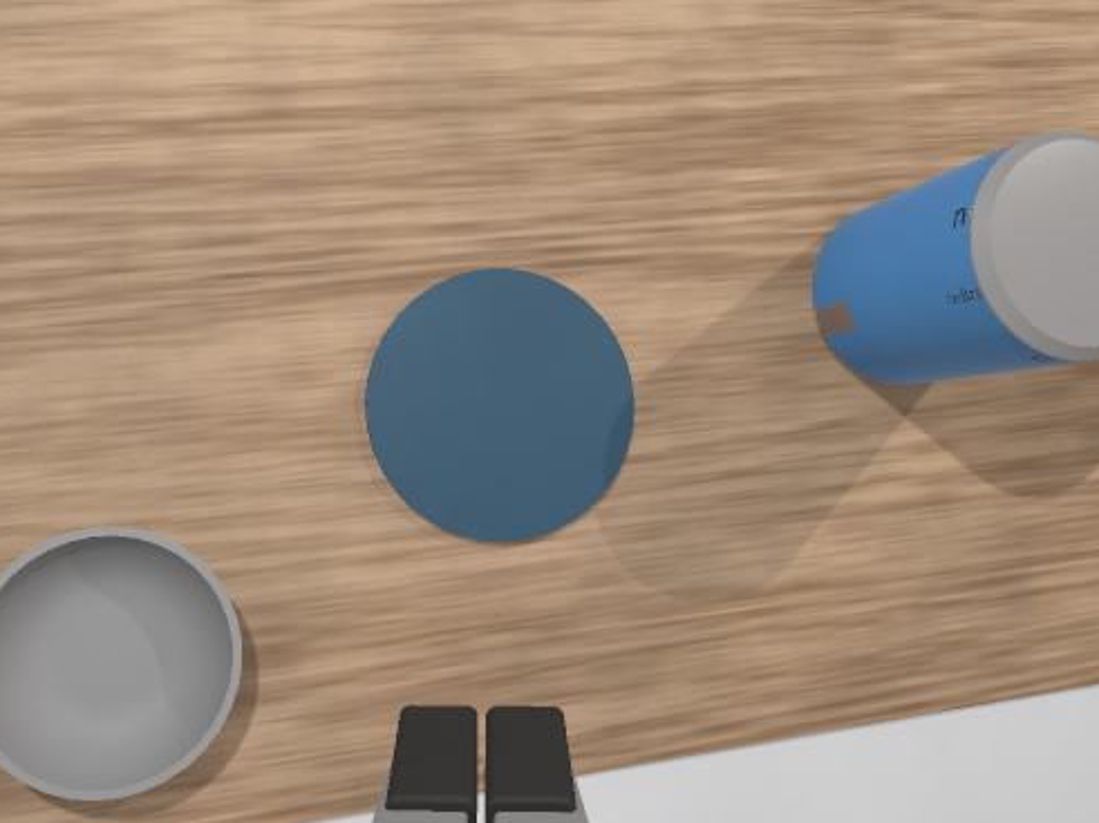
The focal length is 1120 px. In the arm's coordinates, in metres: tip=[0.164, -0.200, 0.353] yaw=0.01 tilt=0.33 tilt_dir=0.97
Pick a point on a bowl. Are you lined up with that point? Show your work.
Bowl: at (101, 663)
Spot straight below the gripper: (335, 578)
Offset right in the image: about -0.078 m
Offset up in the image: about -0.027 m
Image right, in the arm's axes = (cos(yaw), sin(yaw)) = (cos(0.01), sin(0.01)) = (1.000, 0.010)
Image up, in the arm's axes = (-sin(yaw), cos(yaw)) = (-0.010, 1.000)
Move = offset right * image right + offset up * image up = -0.078 * (1.000, 0.010) + (-0.027) * (-0.010, 1.000) = (-0.078, -0.028) m
Goal = tip + move = (0.164, -0.200) + (-0.078, -0.028) = (0.086, -0.228) m
Distance to move = sqrt((-0.078)^2 + (-0.028)^2) = 0.083 m
Lined up (within 0.02 m)? 0.083 >= 0.02, so no
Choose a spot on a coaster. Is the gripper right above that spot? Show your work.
Coaster: at (500, 405)
Spot straight below the gripper: (335, 578)
Offset right in the image: about 0.059 m
Offset up in the image: about 0.063 m
Image right, in the arm's axes = (cos(yaw), sin(yaw)) = (cos(0.01), sin(0.01)) = (1.000, 0.010)
Image up, in the arm's axes = (-sin(yaw), cos(yaw)) = (-0.010, 1.000)
Move = offset right * image right + offset up * image up = 0.059 * (1.000, 0.010) + 0.063 * (-0.010, 1.000) = (0.058, 0.064) m
Goal = tip + move = (0.164, -0.200) + (0.058, 0.064) = (0.222, -0.136) m
Distance to move = sqrt(0.058^2 + 0.064^2) = 0.086 m
Lined up (within 0.02 m)? 0.086 >= 0.02, so no
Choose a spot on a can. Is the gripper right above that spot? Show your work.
Can: at (999, 265)
Spot straight below the gripper: (335, 578)
Offset right in the image: about 0.191 m
Offset up in the image: about 0.104 m
Image right, in the arm's axes = (cos(yaw), sin(yaw)) = (cos(0.01), sin(0.01)) = (1.000, 0.010)
Image up, in the arm's axes = (-sin(yaw), cos(yaw)) = (-0.010, 1.000)
Move = offset right * image right + offset up * image up = 0.191 * (1.000, 0.010) + 0.104 * (-0.010, 1.000) = (0.190, 0.106) m
Goal = tip + move = (0.164, -0.200) + (0.190, 0.106) = (0.354, -0.094) m
Distance to move = sqrt(0.190^2 + 0.106^2) = 0.218 m
Lined up (within 0.02 m)? 0.218 >= 0.02, so no
